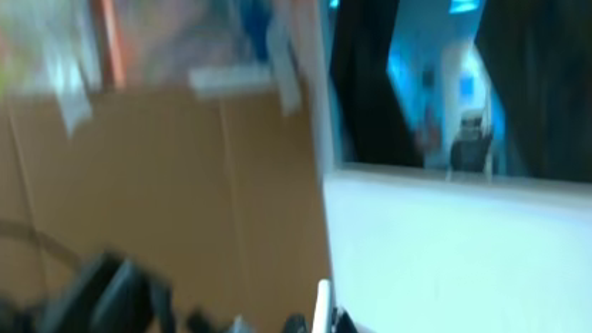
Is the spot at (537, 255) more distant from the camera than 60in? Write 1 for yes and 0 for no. 0
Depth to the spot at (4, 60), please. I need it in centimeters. Approximately 79.0cm.
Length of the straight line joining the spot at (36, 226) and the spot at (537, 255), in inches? Around 32.2in, point to point.
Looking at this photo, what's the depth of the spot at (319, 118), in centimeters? I'd estimate 106.2cm.
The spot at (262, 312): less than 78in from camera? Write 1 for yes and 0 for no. 1
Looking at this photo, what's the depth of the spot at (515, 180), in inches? Maybe 28.7in.
